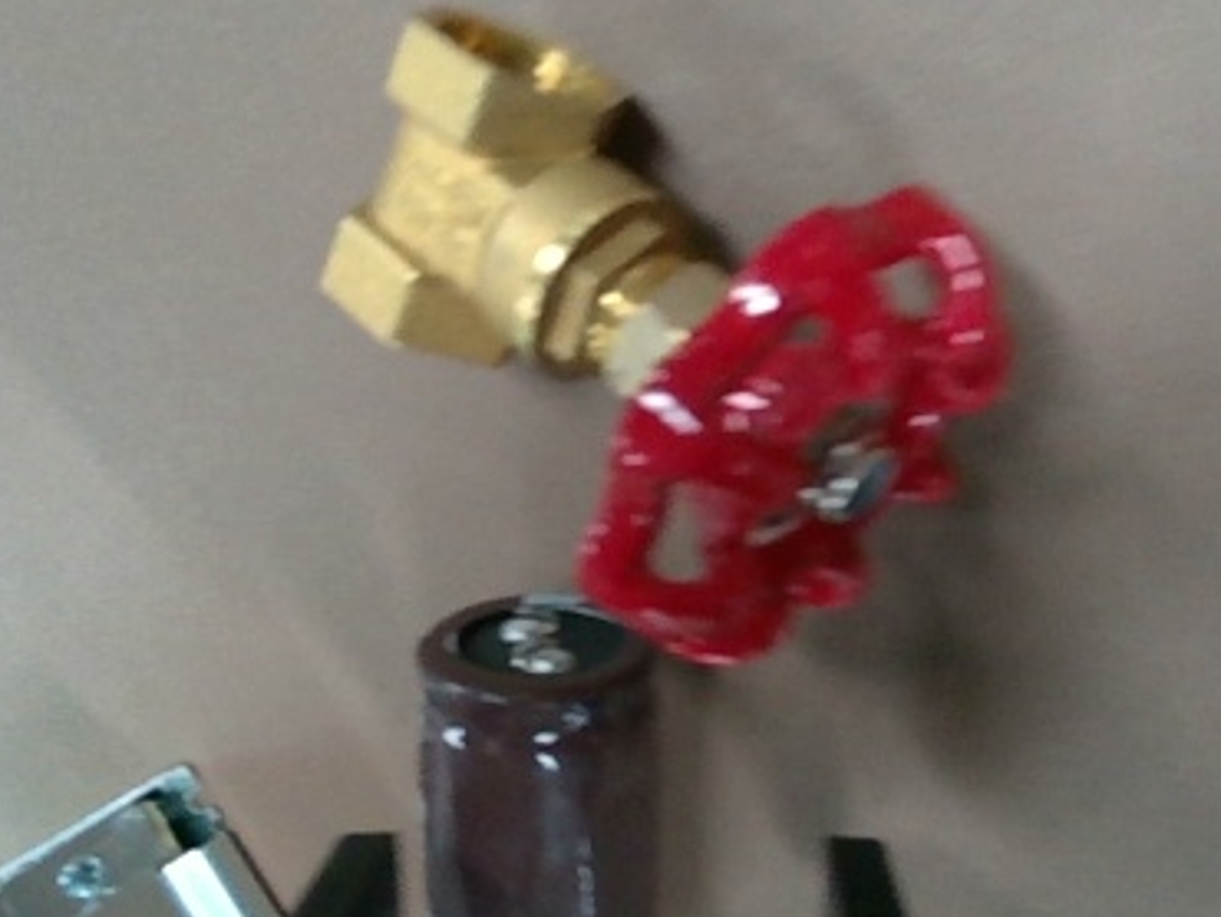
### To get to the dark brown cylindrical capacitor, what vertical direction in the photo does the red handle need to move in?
down

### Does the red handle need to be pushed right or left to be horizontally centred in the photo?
left

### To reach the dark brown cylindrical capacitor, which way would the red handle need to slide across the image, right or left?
left

